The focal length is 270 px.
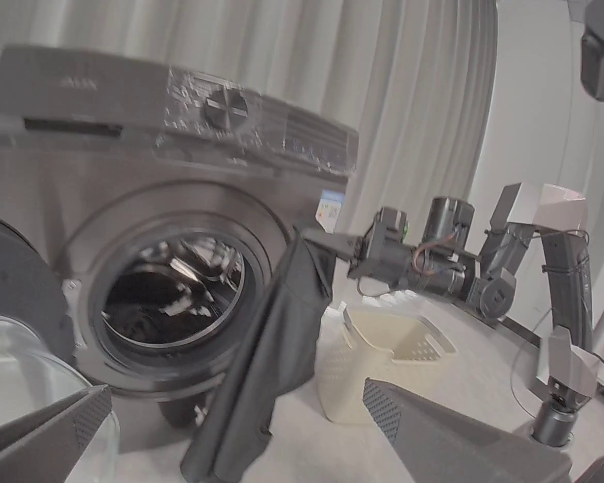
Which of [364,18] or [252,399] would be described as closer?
[252,399]

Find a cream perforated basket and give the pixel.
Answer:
(399, 352)

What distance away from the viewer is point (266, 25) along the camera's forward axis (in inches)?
28.09

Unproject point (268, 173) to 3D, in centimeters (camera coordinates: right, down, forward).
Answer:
(-5.0, -10.7, 41.2)

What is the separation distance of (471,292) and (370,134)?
100.8 cm

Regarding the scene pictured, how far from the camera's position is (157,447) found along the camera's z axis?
1.673 ft

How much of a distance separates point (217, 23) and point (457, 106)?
1650mm

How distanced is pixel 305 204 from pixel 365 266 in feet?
0.694

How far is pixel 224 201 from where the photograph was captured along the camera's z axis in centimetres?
39.2

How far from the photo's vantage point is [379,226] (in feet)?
1.027

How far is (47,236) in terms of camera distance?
237 millimetres

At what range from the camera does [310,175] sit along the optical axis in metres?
0.470

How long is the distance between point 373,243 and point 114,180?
1.044 feet

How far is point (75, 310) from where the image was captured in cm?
29.4

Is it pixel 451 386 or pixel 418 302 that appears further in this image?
pixel 418 302

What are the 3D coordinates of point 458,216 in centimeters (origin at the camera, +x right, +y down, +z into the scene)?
(19.8, -3.1, 32.8)

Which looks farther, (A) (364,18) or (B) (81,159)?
(A) (364,18)

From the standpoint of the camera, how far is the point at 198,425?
563 mm
